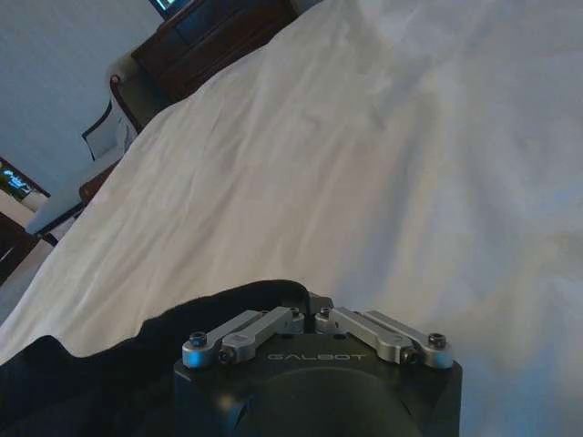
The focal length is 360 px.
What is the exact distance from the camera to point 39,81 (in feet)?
10.266

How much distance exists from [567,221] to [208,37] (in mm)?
2716

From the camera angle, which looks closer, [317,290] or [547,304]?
[547,304]

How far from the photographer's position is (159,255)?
48.0 centimetres

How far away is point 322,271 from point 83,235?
0.690m

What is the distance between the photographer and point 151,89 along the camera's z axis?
2.800 metres

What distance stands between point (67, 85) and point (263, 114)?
130.34 inches

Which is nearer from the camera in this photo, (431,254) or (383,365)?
(383,365)

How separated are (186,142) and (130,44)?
273.1 cm

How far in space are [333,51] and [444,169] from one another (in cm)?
46.7

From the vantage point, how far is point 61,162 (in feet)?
11.954

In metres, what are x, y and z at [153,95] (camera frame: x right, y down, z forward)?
(-1.067, -1.004, 2.821)

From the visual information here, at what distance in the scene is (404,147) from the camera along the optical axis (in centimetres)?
34.1

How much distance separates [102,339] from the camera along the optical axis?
41.5cm

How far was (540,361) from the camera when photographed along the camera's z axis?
174mm

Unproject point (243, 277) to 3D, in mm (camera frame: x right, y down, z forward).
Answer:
(-43, 55, 347)

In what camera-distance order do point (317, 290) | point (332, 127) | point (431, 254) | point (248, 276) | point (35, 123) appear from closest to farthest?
point (431, 254) < point (317, 290) < point (248, 276) < point (332, 127) < point (35, 123)

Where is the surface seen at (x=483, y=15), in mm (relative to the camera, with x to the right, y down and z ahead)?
(227, -239, 410)

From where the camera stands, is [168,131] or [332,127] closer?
[332,127]

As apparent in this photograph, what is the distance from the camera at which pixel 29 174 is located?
373.2 centimetres

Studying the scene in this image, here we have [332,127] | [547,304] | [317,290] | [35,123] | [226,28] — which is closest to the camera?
[547,304]

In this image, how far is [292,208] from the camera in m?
0.376

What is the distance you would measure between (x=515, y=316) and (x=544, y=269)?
3.4 cm
